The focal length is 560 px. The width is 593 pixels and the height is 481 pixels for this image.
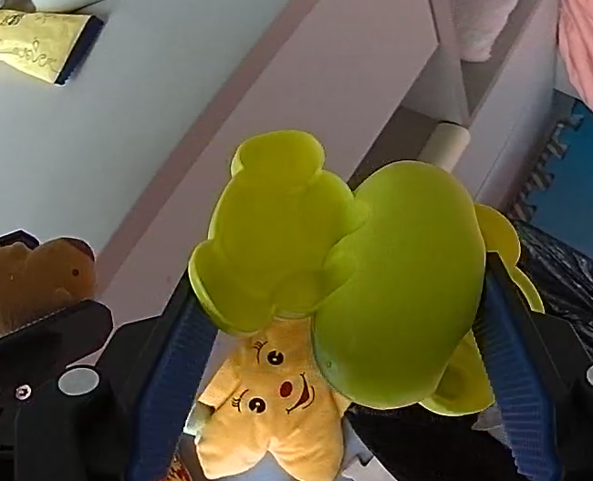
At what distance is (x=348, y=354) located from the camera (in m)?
0.107

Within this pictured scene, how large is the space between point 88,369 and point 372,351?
0.170 feet

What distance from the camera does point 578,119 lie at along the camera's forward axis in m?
0.928

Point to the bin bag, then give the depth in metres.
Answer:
(578, 293), 0.693 metres

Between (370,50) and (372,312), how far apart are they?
27.7 cm

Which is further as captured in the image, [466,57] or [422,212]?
[466,57]

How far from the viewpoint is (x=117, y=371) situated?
8.9 cm

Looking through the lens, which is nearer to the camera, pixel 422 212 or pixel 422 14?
pixel 422 212

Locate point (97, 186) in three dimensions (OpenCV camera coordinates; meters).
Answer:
(-0.097, -0.024, 0.261)

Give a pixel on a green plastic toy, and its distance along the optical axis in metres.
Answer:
(342, 264), 0.109 metres

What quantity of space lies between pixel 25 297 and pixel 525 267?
2.318 feet

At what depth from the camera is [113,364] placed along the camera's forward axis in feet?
0.298

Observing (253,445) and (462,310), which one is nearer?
(462,310)

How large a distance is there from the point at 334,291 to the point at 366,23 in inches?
10.20

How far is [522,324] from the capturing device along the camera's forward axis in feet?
0.303

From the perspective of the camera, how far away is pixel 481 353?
108mm

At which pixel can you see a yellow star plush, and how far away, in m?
[270, 412], 0.854 m

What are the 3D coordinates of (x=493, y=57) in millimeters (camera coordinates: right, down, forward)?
(217, -198, 567)

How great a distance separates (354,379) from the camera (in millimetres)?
108

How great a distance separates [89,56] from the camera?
11.66 inches
